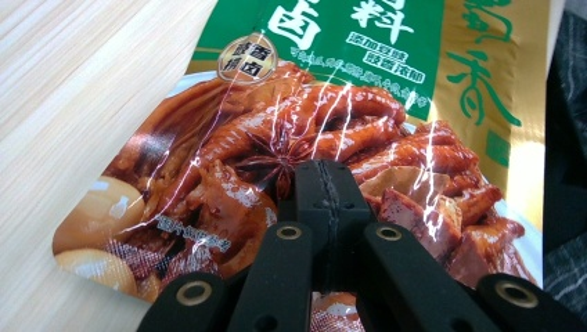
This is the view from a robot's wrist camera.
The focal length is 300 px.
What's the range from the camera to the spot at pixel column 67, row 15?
Approx. 12.8cm.
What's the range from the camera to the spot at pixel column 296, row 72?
Approx. 12.1cm.
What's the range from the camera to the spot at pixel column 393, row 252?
Approx. 6.4cm.
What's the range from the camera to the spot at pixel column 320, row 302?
Approx. 8.7cm.
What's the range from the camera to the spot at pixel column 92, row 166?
Approx. 11.0cm.
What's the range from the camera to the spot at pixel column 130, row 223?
Approx. 10.3cm.
